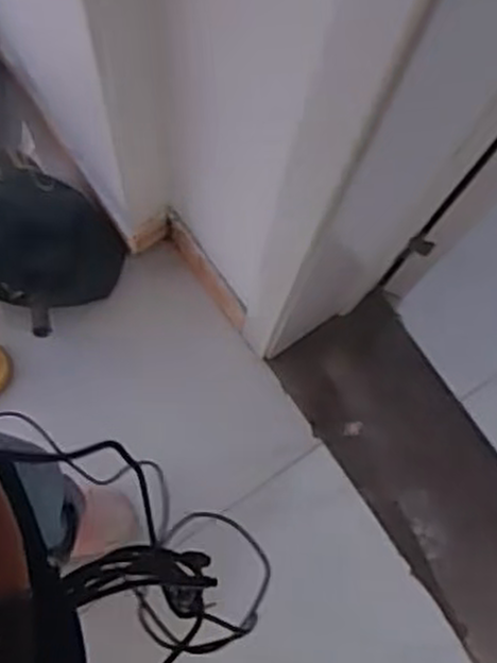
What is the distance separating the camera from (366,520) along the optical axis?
4.494 ft

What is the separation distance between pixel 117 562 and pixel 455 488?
99.9 centimetres

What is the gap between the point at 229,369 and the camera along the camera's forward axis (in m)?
1.418

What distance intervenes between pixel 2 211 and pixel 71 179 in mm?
215

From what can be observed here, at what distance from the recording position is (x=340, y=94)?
3.030ft

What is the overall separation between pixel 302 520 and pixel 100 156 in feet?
2.238

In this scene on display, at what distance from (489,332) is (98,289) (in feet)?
2.282

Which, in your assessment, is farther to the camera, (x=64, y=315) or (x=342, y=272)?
(x=64, y=315)

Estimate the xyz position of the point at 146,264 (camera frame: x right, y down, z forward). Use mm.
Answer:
(-180, -118, 1423)

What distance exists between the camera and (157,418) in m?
1.419

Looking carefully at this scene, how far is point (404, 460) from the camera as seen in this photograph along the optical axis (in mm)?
1390

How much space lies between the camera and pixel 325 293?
131.7 centimetres

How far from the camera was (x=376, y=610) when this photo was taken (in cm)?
134.2

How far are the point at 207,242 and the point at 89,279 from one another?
211 millimetres

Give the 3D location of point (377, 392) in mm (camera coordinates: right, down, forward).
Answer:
(220, 105, 1414)

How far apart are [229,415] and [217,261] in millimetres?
281

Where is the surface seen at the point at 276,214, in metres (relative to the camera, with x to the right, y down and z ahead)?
(0.038, -0.162, 1.132)

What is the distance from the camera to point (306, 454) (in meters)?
1.389

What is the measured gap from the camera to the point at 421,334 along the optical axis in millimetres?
1455

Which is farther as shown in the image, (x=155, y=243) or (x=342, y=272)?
(x=155, y=243)
